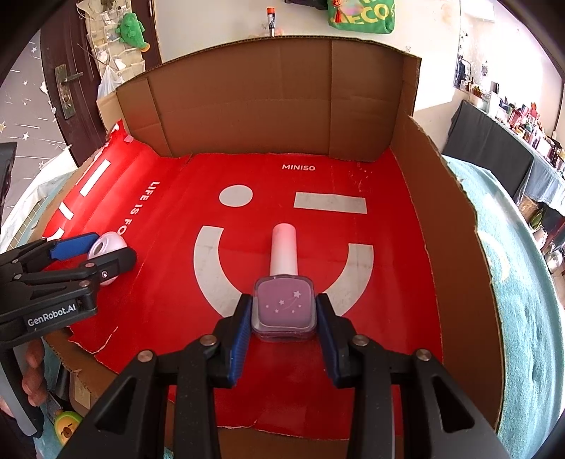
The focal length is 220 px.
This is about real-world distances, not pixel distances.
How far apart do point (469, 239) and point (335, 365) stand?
82 mm

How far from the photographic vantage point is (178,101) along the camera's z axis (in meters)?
0.193

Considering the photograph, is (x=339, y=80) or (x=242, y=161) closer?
(x=339, y=80)

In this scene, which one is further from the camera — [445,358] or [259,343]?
[259,343]

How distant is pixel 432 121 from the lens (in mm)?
946

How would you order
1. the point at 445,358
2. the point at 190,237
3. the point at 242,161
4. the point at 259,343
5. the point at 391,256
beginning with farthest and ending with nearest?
the point at 242,161
the point at 190,237
the point at 391,256
the point at 259,343
the point at 445,358

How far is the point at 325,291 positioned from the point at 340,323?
49mm

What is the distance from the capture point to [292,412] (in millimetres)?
92

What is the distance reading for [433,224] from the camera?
0.113 meters

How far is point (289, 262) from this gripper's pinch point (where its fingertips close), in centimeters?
2.6

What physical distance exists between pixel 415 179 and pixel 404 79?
102mm

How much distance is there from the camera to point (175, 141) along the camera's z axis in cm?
24.0

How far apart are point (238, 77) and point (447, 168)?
0.203 metres

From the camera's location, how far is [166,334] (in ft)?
0.397

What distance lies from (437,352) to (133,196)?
31.9cm

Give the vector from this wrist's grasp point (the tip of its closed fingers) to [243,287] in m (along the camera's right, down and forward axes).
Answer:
(-0.028, -0.008, 0.013)

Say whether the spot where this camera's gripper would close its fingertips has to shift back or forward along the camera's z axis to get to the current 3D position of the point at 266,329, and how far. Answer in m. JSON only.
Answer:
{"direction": "back", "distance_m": 0.024}

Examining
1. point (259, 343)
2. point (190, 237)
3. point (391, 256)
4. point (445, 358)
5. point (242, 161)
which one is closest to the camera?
point (445, 358)

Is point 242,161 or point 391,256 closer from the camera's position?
point 391,256

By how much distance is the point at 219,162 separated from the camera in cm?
23.7

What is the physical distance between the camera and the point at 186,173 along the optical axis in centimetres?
23.1

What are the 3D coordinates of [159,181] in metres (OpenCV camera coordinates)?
(-0.154, -0.079, 0.230)

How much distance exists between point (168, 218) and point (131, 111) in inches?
7.36

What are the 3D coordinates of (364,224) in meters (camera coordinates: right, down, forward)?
(0.069, -0.018, 0.173)

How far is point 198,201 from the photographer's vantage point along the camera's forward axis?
198 millimetres

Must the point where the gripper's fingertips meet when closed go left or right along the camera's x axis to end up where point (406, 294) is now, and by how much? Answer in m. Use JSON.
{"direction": "right", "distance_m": 0.079}

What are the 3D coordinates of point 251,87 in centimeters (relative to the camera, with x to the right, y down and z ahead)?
(-3.2, -16.1, 17.7)
